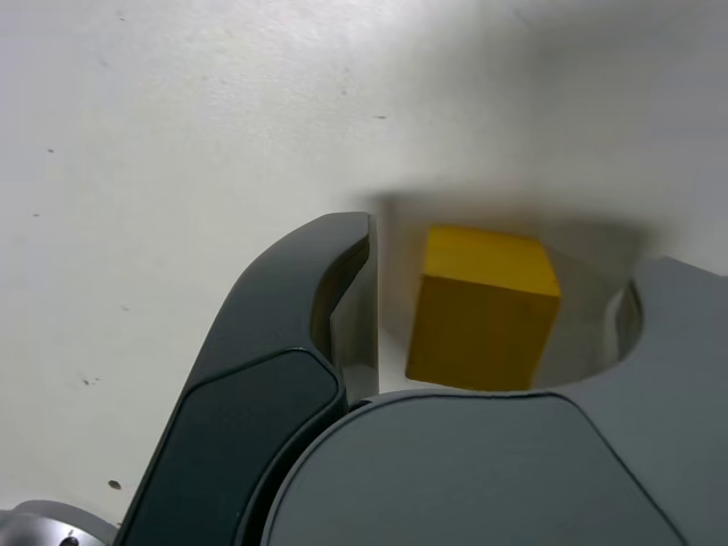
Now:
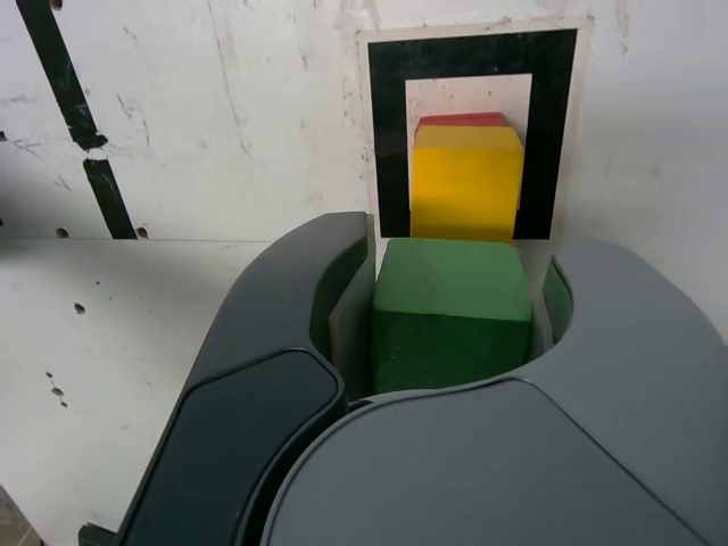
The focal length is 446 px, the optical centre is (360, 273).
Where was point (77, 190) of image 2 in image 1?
out of view
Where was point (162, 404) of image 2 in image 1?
out of view
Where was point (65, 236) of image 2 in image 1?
out of view
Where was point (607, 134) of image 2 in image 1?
out of view
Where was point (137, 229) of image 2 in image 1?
out of view
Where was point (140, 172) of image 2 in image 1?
out of view
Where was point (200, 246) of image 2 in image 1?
out of view
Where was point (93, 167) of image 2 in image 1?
out of view
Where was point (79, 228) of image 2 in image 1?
out of view
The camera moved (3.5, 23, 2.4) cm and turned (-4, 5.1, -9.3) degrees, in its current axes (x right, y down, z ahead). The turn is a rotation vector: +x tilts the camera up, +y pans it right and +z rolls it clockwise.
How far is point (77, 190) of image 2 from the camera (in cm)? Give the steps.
In image 1: out of view, so can't triangulate
Depth ≈ 29.3 cm
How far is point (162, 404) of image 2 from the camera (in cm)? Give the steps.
In image 1: out of view, so can't triangulate
Depth ≈ 38.9 cm
